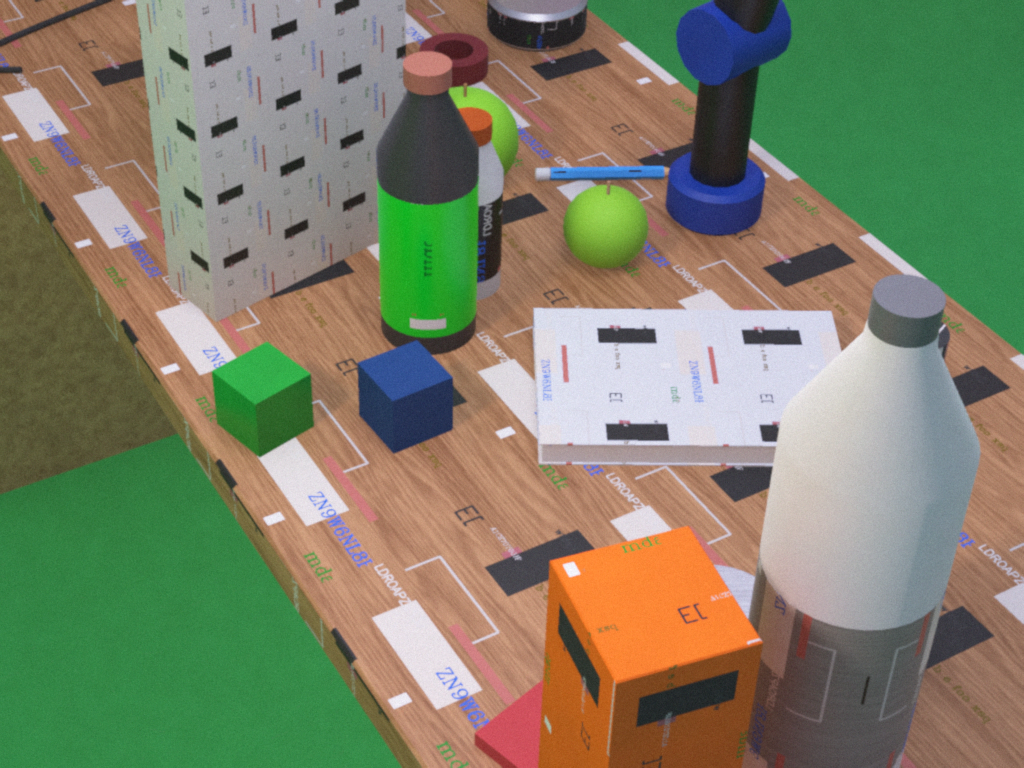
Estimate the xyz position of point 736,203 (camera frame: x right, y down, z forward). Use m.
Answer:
(0.162, -0.130, 1.295)

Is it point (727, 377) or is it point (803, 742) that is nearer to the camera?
point (803, 742)

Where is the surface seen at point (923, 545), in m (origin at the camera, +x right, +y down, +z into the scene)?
(0.179, 0.070, 0.783)

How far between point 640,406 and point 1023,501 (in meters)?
0.243

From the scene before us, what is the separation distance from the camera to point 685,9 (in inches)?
124.19

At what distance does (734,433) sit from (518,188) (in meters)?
0.324

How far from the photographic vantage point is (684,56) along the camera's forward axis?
1249mm

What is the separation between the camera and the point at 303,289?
4.111 feet

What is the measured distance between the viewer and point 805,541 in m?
0.796

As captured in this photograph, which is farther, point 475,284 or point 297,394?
point 475,284

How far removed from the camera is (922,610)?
816mm

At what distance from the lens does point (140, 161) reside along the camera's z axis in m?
1.371

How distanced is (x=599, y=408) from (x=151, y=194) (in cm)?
41.1

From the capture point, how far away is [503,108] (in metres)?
1.321

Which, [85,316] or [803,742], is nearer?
[803,742]

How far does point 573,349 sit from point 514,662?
10.22 inches

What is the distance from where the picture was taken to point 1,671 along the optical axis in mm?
1959
